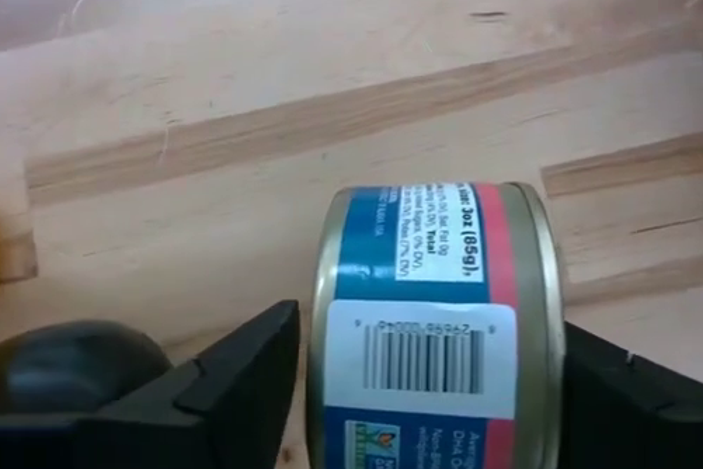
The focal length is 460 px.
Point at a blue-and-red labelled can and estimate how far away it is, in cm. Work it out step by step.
Position in the image: (439, 344)
Opposite edges: (310, 341), (563, 341)
Span in pixels = 563 − 310 = 253 px
Real span ≈ 4.4 cm
Distance from the camera = focal length × real span ÷ span in pixels = 460 × 4.4 ÷ 253 = 8.0 cm
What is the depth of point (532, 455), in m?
0.080
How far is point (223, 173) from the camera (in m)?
0.167
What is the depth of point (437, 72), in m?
0.171
